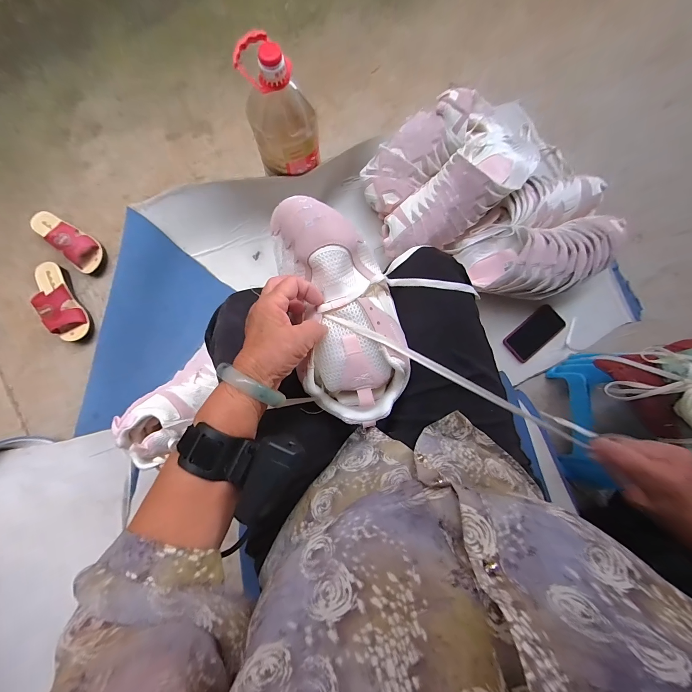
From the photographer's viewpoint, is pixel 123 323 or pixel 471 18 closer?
pixel 123 323

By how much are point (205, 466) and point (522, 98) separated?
1359 mm

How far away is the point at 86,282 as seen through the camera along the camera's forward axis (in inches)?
32.36

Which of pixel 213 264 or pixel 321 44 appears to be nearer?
pixel 213 264

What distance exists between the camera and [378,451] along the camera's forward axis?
12.75 inches

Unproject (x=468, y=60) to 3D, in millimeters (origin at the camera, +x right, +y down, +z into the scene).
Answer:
(424, -989, 1039)

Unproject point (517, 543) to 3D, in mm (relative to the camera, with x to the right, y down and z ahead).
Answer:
(112, 129, 196)

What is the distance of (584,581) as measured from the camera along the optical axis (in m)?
0.182

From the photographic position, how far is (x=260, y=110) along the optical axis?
24.46 inches

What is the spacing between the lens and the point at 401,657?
0.155m

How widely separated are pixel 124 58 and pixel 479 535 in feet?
4.818

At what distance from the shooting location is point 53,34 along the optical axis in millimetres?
952

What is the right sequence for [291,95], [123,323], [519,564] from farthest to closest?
[123,323], [291,95], [519,564]

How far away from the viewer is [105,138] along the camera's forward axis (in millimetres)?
889

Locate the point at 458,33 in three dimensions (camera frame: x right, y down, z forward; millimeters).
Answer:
(389, -1084, 1042)

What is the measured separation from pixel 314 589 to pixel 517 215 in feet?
2.892

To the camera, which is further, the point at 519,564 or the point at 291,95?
the point at 291,95

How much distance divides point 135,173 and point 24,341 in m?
0.553

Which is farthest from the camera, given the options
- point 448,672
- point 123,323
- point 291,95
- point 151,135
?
point 151,135

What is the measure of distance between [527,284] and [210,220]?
2.744 feet

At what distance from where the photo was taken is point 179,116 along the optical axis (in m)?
0.900

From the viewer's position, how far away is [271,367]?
0.828 feet

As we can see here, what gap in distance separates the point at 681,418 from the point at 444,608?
1.920ft
